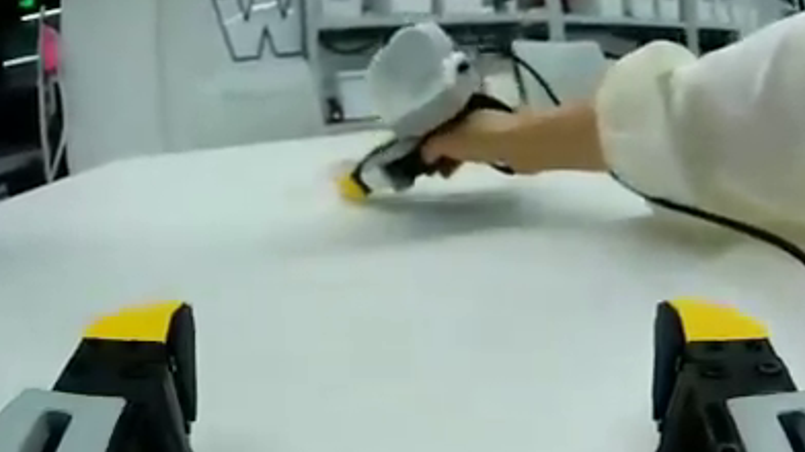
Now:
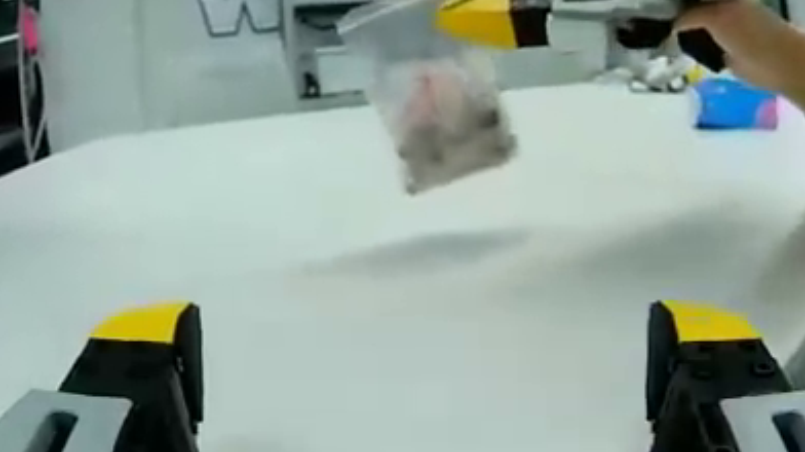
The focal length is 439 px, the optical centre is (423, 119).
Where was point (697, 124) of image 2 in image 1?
hidden
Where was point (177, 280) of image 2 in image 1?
[227, 308]
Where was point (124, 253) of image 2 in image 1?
[161, 277]
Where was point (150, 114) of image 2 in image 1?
[172, 136]
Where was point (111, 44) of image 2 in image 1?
[133, 65]
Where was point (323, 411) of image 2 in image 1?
out of view
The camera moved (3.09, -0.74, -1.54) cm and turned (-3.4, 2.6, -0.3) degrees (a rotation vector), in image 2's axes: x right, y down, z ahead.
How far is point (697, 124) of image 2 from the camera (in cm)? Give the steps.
In image 1: hidden, so can't triangulate
Estimated depth ~ 53.1 cm
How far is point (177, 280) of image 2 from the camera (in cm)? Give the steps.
In image 1: (227, 308)
Lens distortion: too large to triangulate
Estimated depth ~ 21.2 cm
